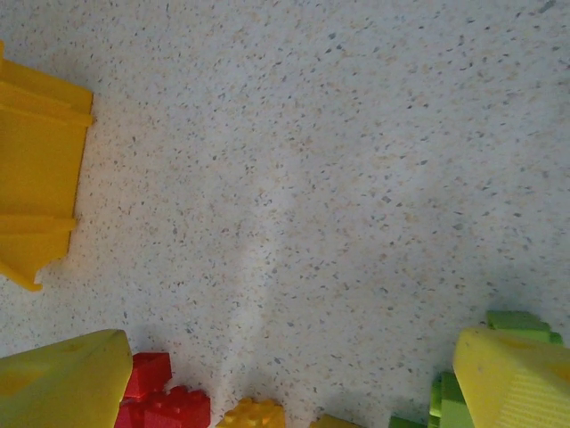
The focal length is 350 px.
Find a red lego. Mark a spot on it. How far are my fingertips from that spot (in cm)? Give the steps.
Where the fingertips would meet: pixel (291, 347), depth ≈ 9.3 cm
Red lego: pixel (151, 374), depth ≈ 24.5 cm
Forward = object depth - fingertip depth = 24.5 - 9.3 = 15.2 cm
Right of the fingertips ≈ -9.6 cm
Down from the fingertips ≈ 7.6 cm
Straight-line distance = sqrt(forward^2 + right^2 + down^2) = sqrt(15.2^2 + (-9.6)^2 + 7.6^2) = 19.5 cm
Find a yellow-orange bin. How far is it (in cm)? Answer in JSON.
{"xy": [46, 118], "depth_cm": 25.8}
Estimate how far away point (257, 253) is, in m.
0.232
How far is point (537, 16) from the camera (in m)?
0.171
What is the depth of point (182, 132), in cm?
25.7
